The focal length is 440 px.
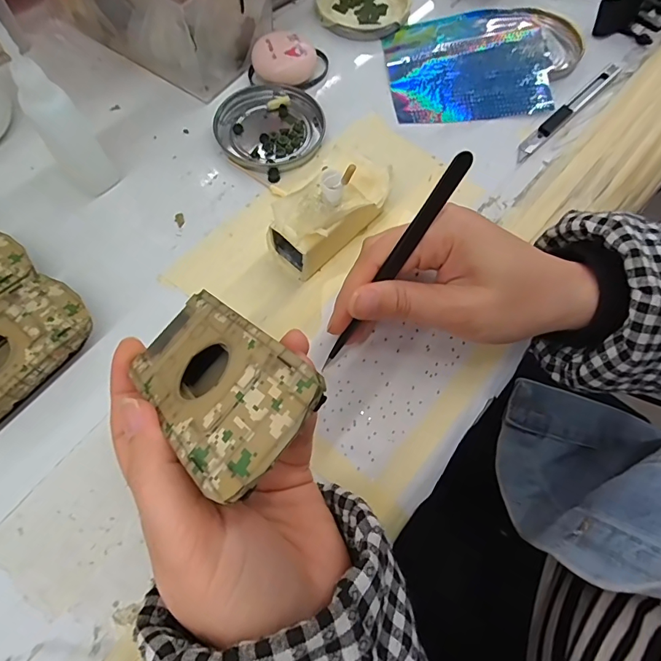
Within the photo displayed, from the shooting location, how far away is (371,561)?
152 mm

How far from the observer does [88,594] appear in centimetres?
21.0

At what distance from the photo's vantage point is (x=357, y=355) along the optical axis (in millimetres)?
260

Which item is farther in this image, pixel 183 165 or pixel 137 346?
pixel 183 165

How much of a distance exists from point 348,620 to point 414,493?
108 mm

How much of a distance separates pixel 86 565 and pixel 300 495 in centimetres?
11.8

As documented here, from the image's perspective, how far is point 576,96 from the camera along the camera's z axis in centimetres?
34.7

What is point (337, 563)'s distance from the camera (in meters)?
0.174

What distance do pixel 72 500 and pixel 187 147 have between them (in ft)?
0.796

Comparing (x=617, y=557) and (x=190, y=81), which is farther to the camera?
(x=190, y=81)

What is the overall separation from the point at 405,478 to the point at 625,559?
0.111 meters

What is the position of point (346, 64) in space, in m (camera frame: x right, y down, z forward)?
(0.014, -0.222, 0.365)

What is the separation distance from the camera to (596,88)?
351 mm

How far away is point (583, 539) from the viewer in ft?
0.817

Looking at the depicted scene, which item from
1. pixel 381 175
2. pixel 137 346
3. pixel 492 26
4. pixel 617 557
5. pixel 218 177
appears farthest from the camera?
pixel 492 26

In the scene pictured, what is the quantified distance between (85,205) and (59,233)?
0.026m

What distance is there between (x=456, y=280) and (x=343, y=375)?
0.084m

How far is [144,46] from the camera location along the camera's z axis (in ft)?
1.097

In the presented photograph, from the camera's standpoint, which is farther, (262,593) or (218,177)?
(218,177)

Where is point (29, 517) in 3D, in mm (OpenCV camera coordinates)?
(-154, 96, 223)

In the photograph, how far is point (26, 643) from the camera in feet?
0.664

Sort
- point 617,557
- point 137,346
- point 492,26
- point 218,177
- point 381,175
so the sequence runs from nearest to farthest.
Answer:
1. point 137,346
2. point 617,557
3. point 381,175
4. point 218,177
5. point 492,26

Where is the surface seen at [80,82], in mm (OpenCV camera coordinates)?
(-196, -195, 343)
